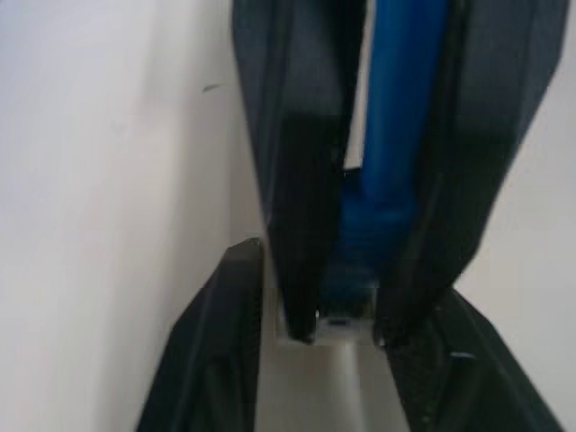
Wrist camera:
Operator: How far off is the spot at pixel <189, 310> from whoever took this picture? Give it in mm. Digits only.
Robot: 67
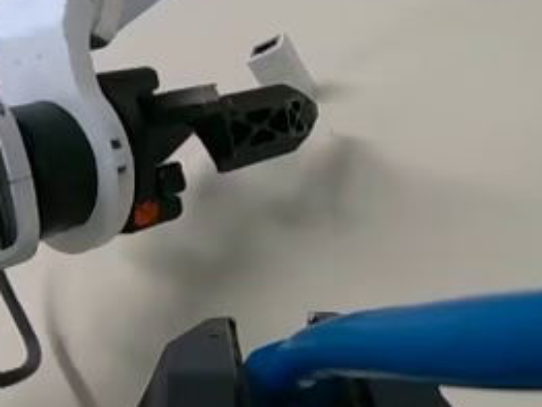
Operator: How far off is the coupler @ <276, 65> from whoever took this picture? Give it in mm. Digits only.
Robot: 395
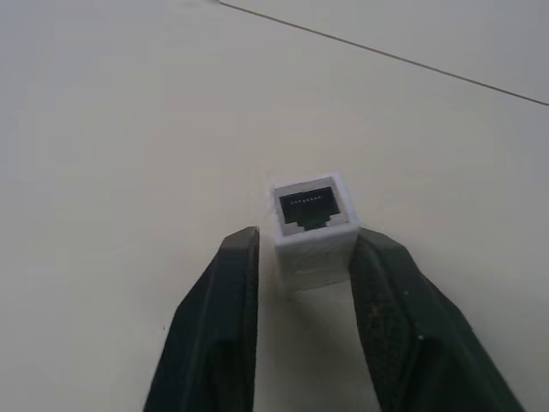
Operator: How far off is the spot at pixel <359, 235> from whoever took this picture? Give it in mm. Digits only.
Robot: 85
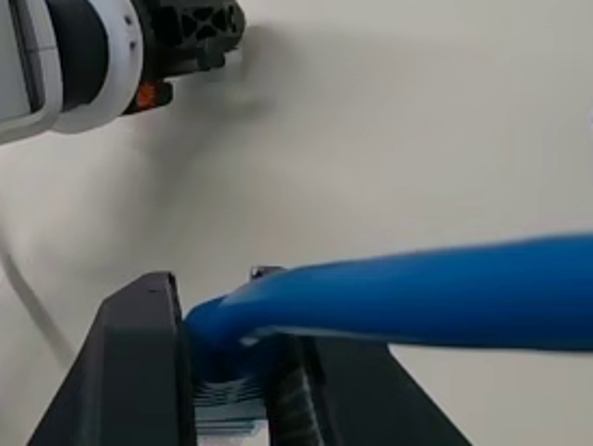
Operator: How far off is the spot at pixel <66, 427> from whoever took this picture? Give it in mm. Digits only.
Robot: 67
